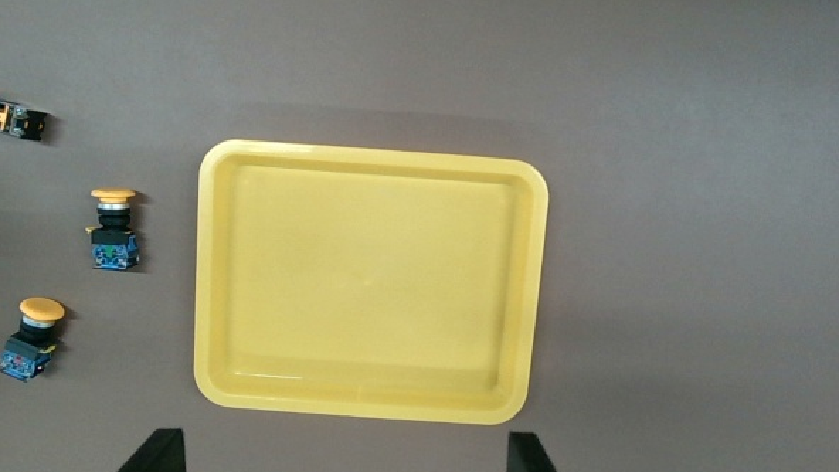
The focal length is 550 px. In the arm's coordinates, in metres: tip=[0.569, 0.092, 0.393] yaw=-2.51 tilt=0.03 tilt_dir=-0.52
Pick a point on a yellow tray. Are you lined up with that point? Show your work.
Yellow tray: at (373, 281)
Going straight down, the gripper lands at: (379, 269)
Gap right in the picture ≈ -0.007 m
Gap up in the picture ≈ -0.012 m
Picture right, in the arm's axes = (cos(yaw), sin(yaw)) = (cos(-2.51), sin(-2.51)) = (-0.807, -0.590)
Picture up, in the arm's axes = (-sin(yaw), cos(yaw)) = (0.590, -0.807)
Move = gap right × picture right + gap up × picture up = -0.007 × (-0.807, -0.590) + (-0.012) × (0.590, -0.807) = (-0.001, 0.014) m
New position = tip + move = (0.569, 0.092) + (-0.001, 0.014) = (0.568, 0.106) m
Length of the move = √((-0.001)² + 0.014²) = 0.014 m
Lined up (within 0.02 m)? 0.014 < 0.02, so yes
